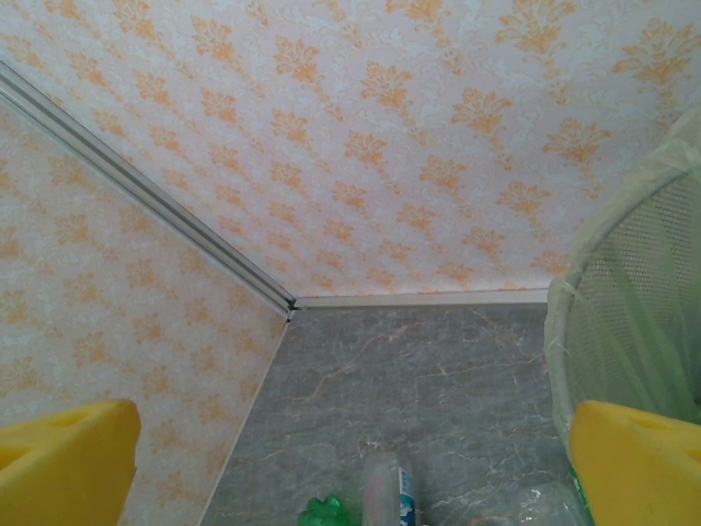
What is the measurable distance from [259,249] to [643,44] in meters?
0.655

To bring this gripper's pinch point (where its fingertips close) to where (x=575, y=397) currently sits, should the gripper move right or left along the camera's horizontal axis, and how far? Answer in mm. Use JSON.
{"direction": "right", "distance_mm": 112}

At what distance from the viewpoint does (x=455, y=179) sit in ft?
1.621

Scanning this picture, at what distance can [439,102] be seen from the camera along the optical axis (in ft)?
1.363

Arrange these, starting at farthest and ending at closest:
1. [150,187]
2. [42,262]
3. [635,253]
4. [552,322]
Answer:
[150,187]
[42,262]
[635,253]
[552,322]

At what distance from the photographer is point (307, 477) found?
0.626 metres

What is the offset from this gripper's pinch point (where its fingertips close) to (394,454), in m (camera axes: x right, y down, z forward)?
(0.048, 0.200, 0.422)

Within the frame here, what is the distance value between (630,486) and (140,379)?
78.0 centimetres

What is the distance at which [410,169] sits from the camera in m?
0.505

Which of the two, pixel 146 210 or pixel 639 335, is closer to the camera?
pixel 639 335

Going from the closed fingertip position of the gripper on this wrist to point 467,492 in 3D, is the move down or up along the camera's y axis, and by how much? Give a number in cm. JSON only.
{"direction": "down", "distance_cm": 23.2}

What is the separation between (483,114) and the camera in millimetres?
410

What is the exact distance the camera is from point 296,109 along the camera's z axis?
1.596 feet

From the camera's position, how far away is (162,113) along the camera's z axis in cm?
57.3

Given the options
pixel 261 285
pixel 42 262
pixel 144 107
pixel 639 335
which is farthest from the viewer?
pixel 261 285

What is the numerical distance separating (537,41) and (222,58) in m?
0.315

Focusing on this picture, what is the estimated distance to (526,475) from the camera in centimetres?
46.1

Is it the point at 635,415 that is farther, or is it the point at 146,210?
the point at 146,210

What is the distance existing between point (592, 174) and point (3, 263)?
752 millimetres

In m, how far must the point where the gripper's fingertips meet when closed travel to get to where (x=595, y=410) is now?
0.049

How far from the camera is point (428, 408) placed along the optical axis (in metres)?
0.578

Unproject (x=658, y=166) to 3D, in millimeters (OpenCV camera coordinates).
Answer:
(183, -56, 255)

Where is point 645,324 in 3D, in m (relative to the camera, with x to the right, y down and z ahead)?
(0.211, 0.048, 0.308)

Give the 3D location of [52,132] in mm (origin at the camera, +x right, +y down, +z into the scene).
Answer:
(-456, -192, 638)

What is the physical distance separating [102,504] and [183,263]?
2.497 ft

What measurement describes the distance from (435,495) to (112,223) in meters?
0.634

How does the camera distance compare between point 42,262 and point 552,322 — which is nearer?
point 552,322
